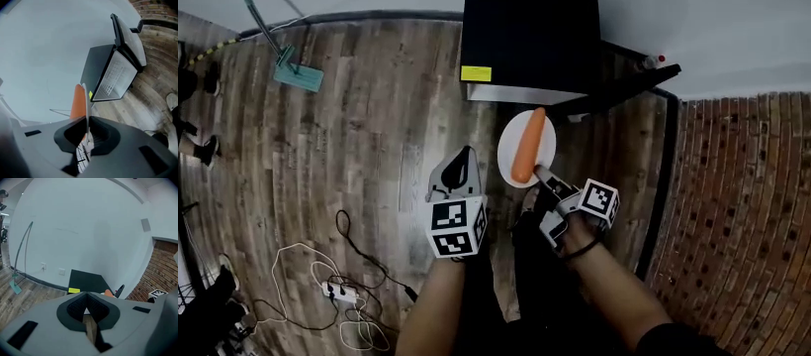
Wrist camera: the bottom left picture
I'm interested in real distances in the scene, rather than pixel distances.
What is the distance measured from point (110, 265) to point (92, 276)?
0.300 meters

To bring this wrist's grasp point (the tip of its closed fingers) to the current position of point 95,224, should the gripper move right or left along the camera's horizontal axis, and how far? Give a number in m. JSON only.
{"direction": "right", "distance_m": 0.070}

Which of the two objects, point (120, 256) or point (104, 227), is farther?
point (120, 256)

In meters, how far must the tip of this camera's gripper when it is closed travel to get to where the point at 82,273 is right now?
0.493

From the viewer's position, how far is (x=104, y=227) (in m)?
0.494

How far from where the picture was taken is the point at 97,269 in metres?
0.683

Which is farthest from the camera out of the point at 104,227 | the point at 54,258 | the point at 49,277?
the point at 49,277

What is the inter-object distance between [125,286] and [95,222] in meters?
1.046

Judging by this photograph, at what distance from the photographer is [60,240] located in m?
0.489

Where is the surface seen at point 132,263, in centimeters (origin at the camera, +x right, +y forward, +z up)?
(71.6, 74.0, 5.3)

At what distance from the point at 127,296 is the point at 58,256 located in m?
1.362

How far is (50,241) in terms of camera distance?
0.469m

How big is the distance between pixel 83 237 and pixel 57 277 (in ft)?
2.032

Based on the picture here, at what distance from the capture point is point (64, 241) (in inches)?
19.65

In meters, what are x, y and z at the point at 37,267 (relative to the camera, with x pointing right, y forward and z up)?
(-0.724, 0.555, -0.003)

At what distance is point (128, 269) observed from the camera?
0.773 meters

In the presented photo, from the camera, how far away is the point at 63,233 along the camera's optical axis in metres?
0.465

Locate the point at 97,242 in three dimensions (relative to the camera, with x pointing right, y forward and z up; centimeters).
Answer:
(9.7, 55.4, 27.0)

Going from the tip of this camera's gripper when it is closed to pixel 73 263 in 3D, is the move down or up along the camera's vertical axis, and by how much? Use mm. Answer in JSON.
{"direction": "up", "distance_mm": 93}

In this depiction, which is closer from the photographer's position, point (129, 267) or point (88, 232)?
point (88, 232)

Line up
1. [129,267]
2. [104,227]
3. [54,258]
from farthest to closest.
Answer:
[129,267]
[54,258]
[104,227]

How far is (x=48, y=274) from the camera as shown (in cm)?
62.2

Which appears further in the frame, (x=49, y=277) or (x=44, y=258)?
(x=49, y=277)

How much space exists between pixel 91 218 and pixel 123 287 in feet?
2.989

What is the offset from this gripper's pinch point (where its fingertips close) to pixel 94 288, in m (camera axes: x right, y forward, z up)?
(0.043, 0.314, -0.131)

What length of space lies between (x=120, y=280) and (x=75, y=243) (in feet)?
3.056

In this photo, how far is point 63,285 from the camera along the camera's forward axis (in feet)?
2.383
